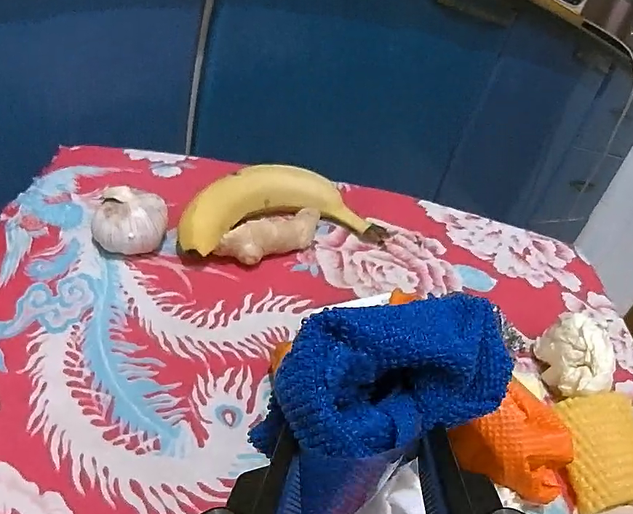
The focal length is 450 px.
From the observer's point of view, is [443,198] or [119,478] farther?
[443,198]

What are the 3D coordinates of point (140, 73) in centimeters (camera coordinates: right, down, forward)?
(-19.7, -20.7, 44.1)

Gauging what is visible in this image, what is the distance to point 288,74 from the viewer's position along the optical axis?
0.528 meters

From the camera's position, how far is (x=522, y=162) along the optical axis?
88.0 centimetres

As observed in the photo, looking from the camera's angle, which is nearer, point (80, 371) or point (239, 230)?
point (80, 371)

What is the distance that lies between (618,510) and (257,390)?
0.239m

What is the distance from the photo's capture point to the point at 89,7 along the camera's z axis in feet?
1.190

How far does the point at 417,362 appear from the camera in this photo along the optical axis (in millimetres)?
102

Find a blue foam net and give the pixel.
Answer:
(393, 374)

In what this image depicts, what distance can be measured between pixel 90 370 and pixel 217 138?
1.275 feet

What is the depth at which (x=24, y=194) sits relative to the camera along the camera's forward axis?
327mm

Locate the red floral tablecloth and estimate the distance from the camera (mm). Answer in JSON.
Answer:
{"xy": [52, 403], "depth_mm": 197}

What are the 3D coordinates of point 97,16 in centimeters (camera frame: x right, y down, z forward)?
(-22.8, -25.2, 37.4)

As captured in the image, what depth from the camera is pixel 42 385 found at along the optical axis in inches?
7.98

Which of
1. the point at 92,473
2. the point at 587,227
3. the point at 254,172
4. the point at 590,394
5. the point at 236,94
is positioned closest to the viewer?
the point at 92,473

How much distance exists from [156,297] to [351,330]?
19.8 cm

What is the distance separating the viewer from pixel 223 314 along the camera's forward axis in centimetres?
27.2

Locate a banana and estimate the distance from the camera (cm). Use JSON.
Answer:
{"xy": [263, 200], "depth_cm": 34.5}

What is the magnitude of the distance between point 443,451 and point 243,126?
522 mm

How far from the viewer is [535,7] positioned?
597mm
